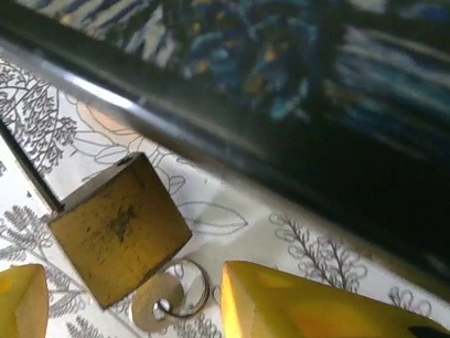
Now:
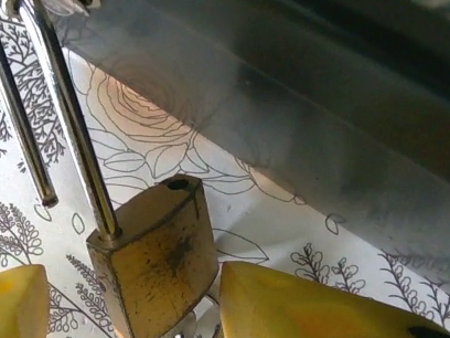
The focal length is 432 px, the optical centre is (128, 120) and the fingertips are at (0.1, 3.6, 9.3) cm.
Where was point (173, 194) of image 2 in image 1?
[116, 169]
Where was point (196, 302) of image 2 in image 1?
[160, 265]
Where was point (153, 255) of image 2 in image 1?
[93, 223]
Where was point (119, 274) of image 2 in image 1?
[63, 242]
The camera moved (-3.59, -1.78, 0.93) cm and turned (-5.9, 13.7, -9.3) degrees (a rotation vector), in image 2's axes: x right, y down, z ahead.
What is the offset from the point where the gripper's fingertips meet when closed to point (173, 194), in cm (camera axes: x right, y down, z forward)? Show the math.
In image 1: (116, 169)
Lens distortion: small
With the camera's turn undone = (116, 169) rotated by (5.9, -13.7, 9.3) degrees = (6, 114)
Parallax in x = 6 − 173 = -167 px
Pixels from centre = 6 − 128 = -122 px
Depth = (focal length × move right − pixels from centre × move ahead) ÷ parallax = (432 × (-3.59) − (-122) × 0.93) ÷ (-167) = (-1550.88 − (-113.46)) ÷ (-167) = -1437.42 ÷ (-167) = 8.6 cm
Right of the camera = (x − centre x) × depth ÷ focal length = (173 − 128) × 8.6 ÷ 432 = 0.9 cm
Down from the camera = (y − centre y) × depth ÷ focal length = (194 − 120) × 8.6 ÷ 432 = 1.5 cm
Offset = (right, down, depth) − fingertips = (0.9, 1.5, 8.6) − (0.1, 3.6, 9.3) = (0.8, -2.1, -0.7) cm
Would closing now pinch that exact spot? no
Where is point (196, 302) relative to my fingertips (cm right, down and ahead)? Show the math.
In image 1: (160, 265)
Lens distortion: small
With the camera's turn undone = (160, 265) rotated by (5.9, -13.7, 9.3) degrees = (37, 214)
Parallax in x = 37 − 196 = -159 px
Pixels from centre = 37 − 128 = -91 px
Depth = (focal length × move right − pixels from centre × move ahead) ÷ parallax = (432 × (-3.59) − (-91) × 0.93) ÷ (-159) = (-1550.88 − (-84.63)) ÷ (-159) = -1466.25 ÷ (-159) = 9.2 cm
Right of the camera = (x − centre x) × depth ÷ focal length = (196 − 128) × 9.2 ÷ 432 = 1.4 cm
Down from the camera = (y − centre y) × depth ÷ focal length = (302 − 120) × 9.2 ÷ 432 = 3.9 cm
Offset = (right, down, depth) − fingertips = (1.4, 3.9, 9.2) − (0.1, 3.6, 9.3) = (1.3, 0.3, -0.1) cm
Would closing now pinch that exact spot? yes
